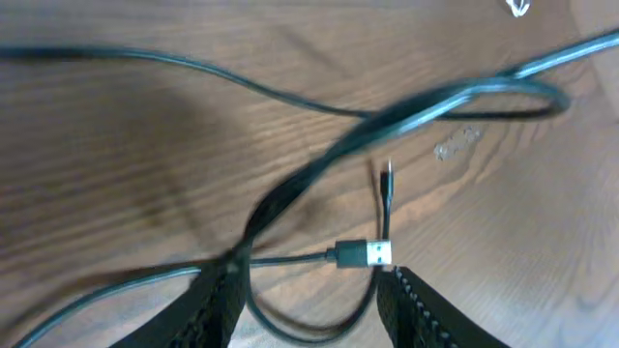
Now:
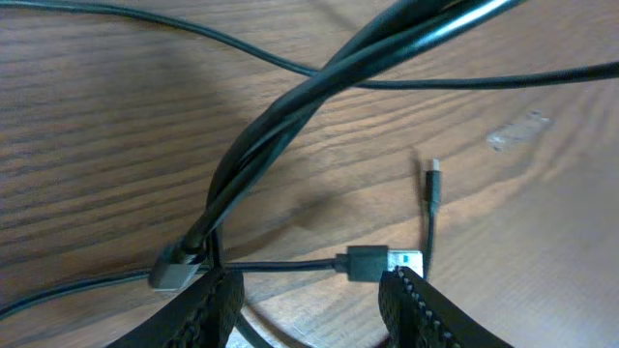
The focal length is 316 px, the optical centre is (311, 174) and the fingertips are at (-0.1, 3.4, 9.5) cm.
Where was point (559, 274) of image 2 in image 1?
[489, 255]
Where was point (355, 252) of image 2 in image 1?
[342, 246]
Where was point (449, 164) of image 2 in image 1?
[406, 172]
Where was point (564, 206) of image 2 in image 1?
[492, 202]
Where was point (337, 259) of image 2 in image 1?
[328, 252]
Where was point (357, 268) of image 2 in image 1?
[344, 258]
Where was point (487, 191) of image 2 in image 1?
[435, 193]
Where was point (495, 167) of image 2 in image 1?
[441, 173]
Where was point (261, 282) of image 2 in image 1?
[266, 275]
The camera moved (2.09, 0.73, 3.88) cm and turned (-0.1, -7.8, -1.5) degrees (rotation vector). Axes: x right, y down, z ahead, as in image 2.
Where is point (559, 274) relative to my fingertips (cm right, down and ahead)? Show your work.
Match in image 1: (489, 255)
Lens distortion: small
Corrected for the turn = (489, 255) rotated by (0.1, 7.8, 1.5) degrees = (548, 268)
Disparity in x = 548 - 559 = -11 px
Pixels from centre = 548 - 311 = 237 px
Depth = (focal length × move right - pixels from centre × move ahead) / disparity = (316 × 2.09 - 237 × 3.88) / (-11) = (660.44 - 919.56) / (-11) = -259.12 / (-11) = 23.6 cm
Right of the camera ≈ 18.8 cm
Down from the camera ≈ 7.6 cm
Offset = (right, down, depth) - fingertips = (18.8, 7.6, 23.6) - (-0.1, 3.4, 9.5) = (18.9, 4.2, 14.1) cm
Would the fingertips close on that exact spot? no
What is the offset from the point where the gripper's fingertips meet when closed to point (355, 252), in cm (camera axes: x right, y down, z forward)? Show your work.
Match in image 1: (342, 246)
Lens distortion: small
Corrected for the turn = (342, 246) rotated by (0.1, 7.8, 1.5) degrees = (384, 248)
Disparity in x = 384 - 355 = 29 px
Pixels from centre = 384 - 311 = 73 px
Depth = (focal length × move right - pixels from centre × move ahead) / disparity = (316 × 2.09 - 73 × 3.88) / 29 = (660.44 - 283.24) / 29 = 377.2 / 29 = 13.0 cm
Right of the camera = (x - centre x) × depth / focal length = (355 - 311) × 13.0 / 316 = 1.8 cm
Down from the camera = (y - centre y) × depth / focal length = (252 - 174) × 13.0 / 316 = 3.2 cm
Offset = (right, down, depth) - fingertips = (1.8, 3.2, 13.0) - (-0.1, 3.4, 9.5) = (1.9, -0.2, 3.5) cm
Would the fingertips close on that exact spot? no
